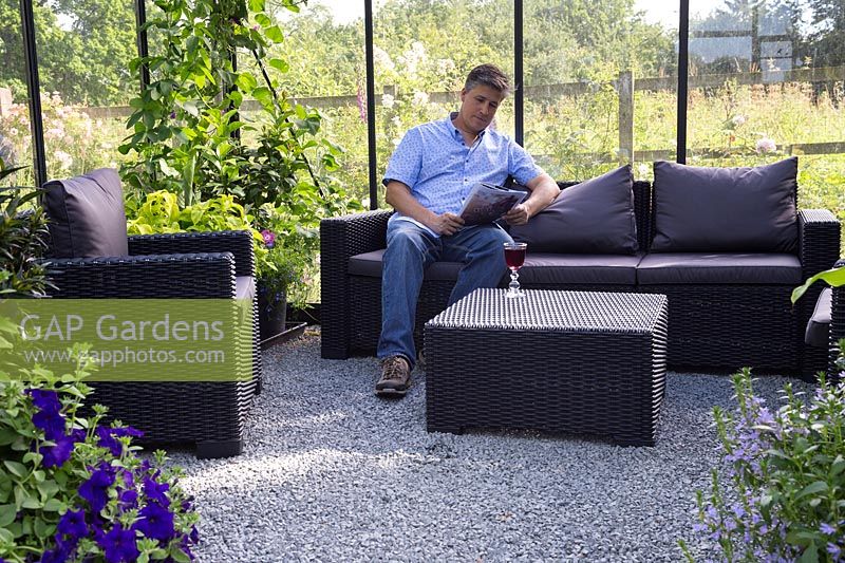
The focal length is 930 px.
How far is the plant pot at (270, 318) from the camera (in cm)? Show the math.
Opposite edges: (266, 290), (268, 339)
Physical size ≈ 21.8 cm
Size in pixels = √((268 - 266)² + (339 - 290)²) = 49 px
Depth = focal length · physical size / size in pixels = 930 · 21.8 / 49 = 413.8 cm
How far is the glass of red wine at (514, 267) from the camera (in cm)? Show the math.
Opposite edges: (515, 242), (511, 297)
Physical size ≈ 18.4 cm
Size in pixels = √((515 - 511)² + (297 - 242)²) = 55 px
Depth = focal length · physical size / size in pixels = 930 · 18.4 / 55 = 311.1 cm
